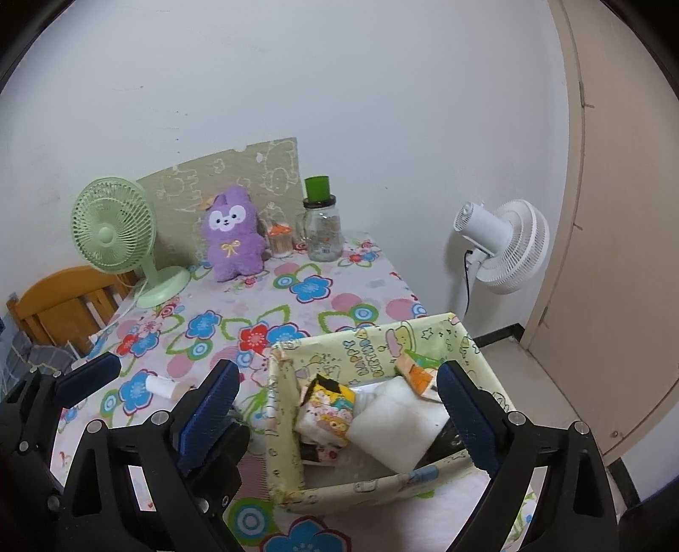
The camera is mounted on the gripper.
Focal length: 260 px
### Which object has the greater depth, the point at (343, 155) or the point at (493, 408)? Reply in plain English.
Between the point at (343, 155) and the point at (493, 408), the object deeper in the scene is the point at (343, 155).

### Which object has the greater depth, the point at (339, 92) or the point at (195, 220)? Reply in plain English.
Between the point at (339, 92) and the point at (195, 220), the object deeper in the scene is the point at (195, 220).

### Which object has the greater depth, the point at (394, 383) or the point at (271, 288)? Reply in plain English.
Between the point at (394, 383) and the point at (271, 288), the object deeper in the scene is the point at (271, 288).

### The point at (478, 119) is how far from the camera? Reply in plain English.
The depth of the point at (478, 119) is 58.1 cm.

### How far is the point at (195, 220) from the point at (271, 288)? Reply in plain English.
A string stretched from the point at (195, 220) to the point at (271, 288) would measure 31.9 cm.

